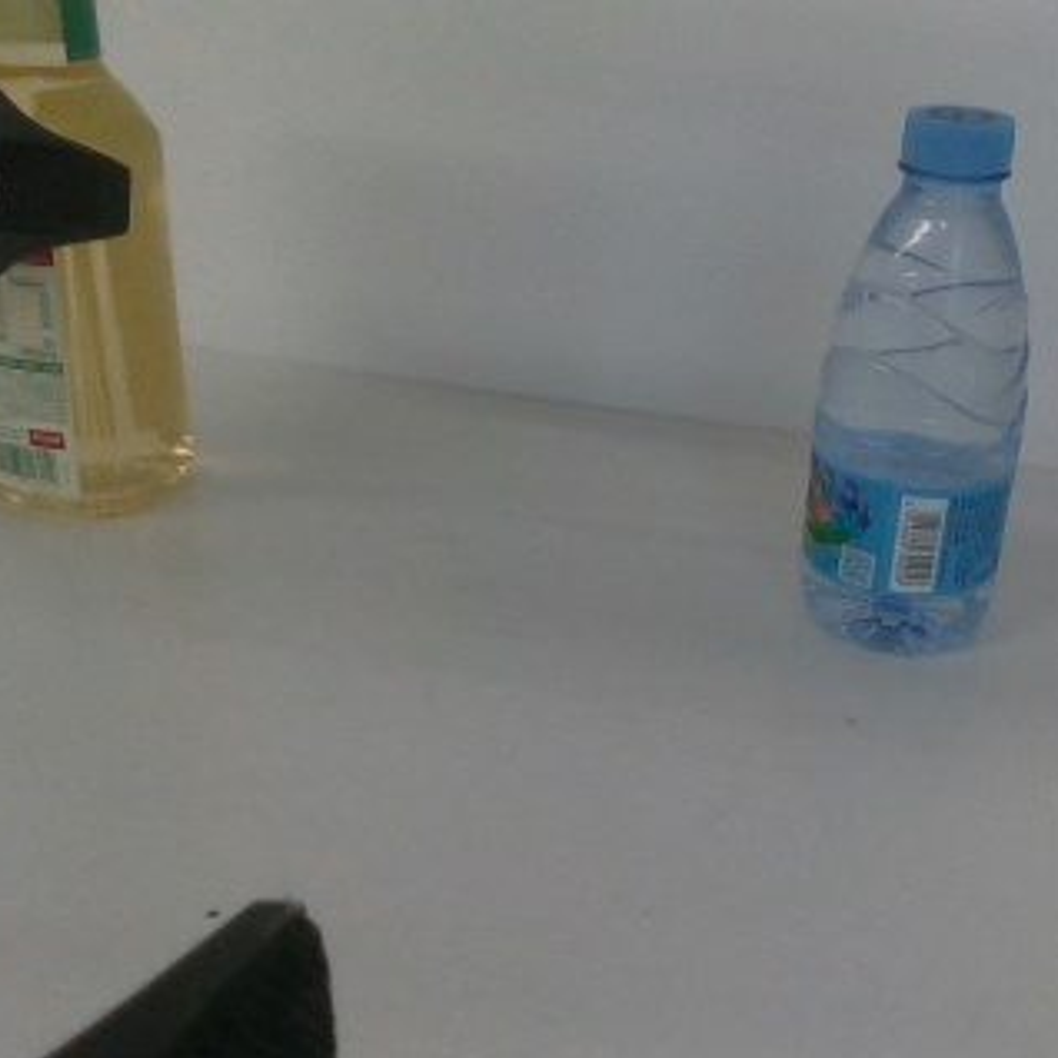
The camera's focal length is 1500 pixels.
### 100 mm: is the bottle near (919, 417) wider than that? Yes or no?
no

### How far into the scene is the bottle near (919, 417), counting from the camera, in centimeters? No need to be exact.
45 cm

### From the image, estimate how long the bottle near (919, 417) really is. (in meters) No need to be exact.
0.17 m

